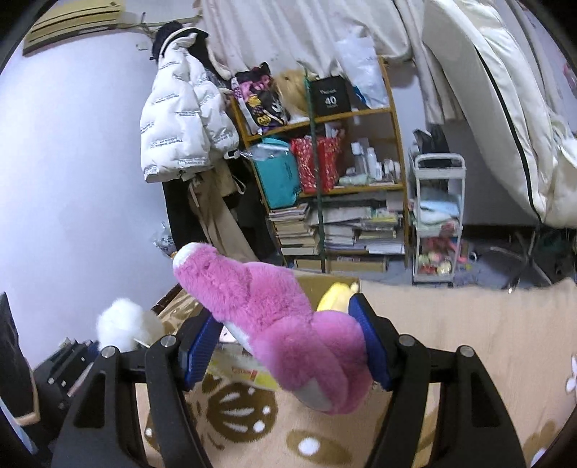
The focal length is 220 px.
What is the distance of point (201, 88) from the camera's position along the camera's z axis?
0.78 metres

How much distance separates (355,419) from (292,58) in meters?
1.32

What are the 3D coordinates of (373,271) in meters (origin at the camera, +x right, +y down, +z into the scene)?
(0.437, 0.165, 1.072)

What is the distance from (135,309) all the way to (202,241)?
1.06 m

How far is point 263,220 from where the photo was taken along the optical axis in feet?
4.10

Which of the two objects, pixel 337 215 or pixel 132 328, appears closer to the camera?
pixel 132 328

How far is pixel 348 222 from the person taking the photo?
1.04 m

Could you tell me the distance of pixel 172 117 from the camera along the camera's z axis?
0.70 meters

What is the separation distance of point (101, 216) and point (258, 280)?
1.26 metres

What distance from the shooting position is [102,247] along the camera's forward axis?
2.914ft

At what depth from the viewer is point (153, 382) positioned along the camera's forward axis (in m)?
0.05

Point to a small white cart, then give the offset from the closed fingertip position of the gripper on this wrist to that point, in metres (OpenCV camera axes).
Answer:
(438,220), offset (0.557, -0.107, 0.556)

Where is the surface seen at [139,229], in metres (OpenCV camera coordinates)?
(-0.848, -0.057, 1.069)

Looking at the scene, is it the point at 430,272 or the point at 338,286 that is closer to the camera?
the point at 338,286

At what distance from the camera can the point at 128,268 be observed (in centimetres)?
102.0

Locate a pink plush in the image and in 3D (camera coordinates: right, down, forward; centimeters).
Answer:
[274, 317], at (-0.5, 3.2, 8.6)

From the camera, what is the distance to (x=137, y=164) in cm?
103.0

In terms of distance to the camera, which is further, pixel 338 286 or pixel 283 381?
pixel 338 286

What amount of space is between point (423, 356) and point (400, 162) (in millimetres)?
885
